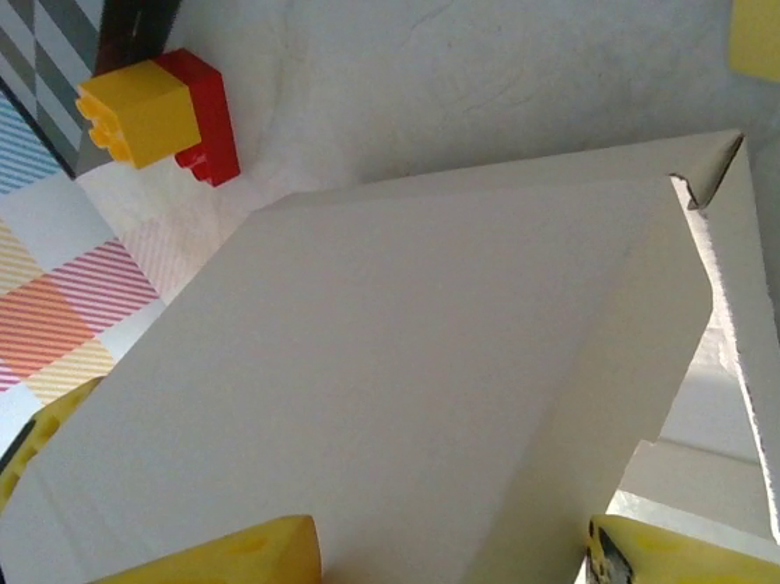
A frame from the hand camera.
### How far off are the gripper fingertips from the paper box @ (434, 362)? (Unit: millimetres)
37

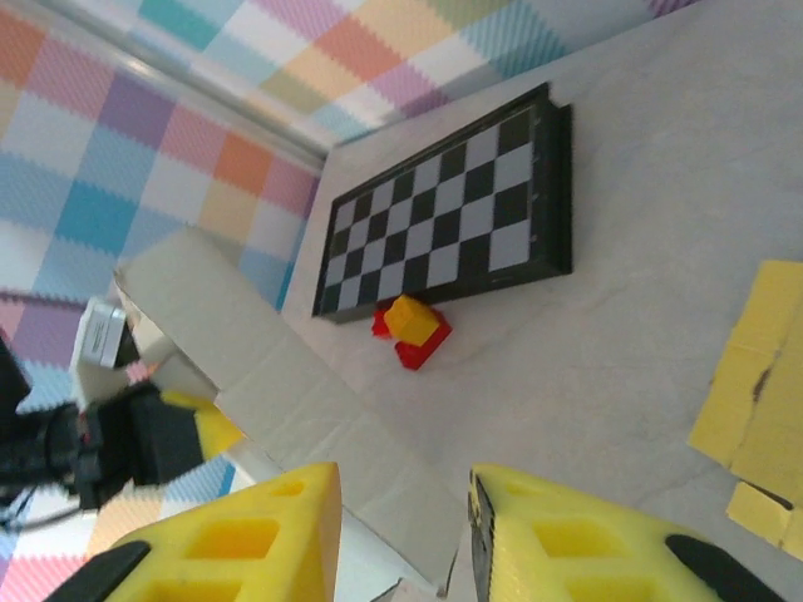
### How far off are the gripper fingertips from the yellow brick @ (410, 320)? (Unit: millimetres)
391

